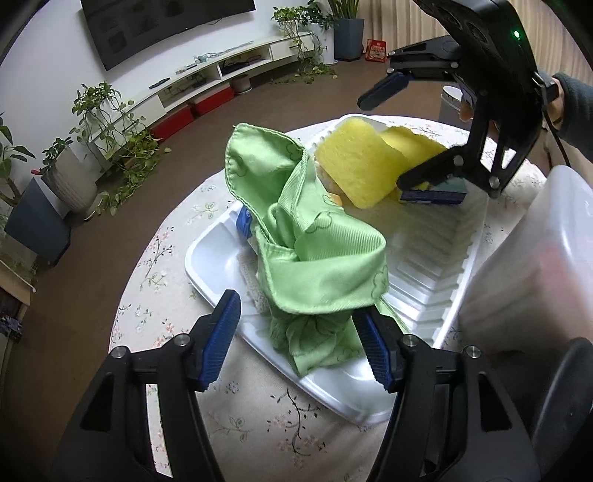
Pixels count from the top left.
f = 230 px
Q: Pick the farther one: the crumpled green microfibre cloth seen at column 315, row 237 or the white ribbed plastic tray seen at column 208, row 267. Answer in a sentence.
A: Depth comparison of the crumpled green microfibre cloth seen at column 315, row 237 and the white ribbed plastic tray seen at column 208, row 267: the farther is the white ribbed plastic tray.
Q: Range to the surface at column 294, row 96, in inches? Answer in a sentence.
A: The surface at column 294, row 96 sits 55.7 inches from the camera.
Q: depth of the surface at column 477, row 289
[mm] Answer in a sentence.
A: The distance between the lens and the surface at column 477, row 289 is 125 millimetres.
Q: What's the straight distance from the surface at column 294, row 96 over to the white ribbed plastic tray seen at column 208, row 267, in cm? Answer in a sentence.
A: As the crow flies, the surface at column 294, row 96 to the white ribbed plastic tray seen at column 208, row 267 is 160.6 centimetres.
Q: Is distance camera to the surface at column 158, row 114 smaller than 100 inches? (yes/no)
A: Yes
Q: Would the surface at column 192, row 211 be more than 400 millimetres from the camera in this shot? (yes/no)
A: No
